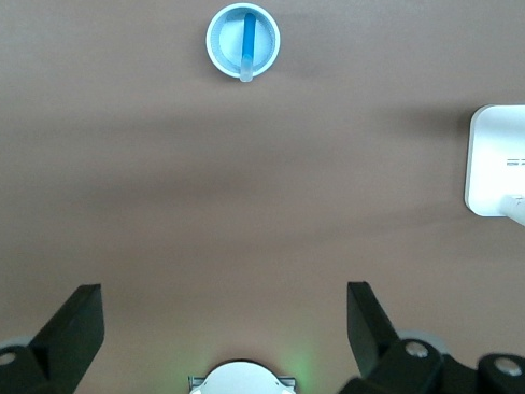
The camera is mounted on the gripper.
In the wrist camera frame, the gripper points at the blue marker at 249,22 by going up.
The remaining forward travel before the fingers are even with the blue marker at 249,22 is 40.6 cm.
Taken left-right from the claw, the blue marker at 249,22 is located 0.9 cm right.
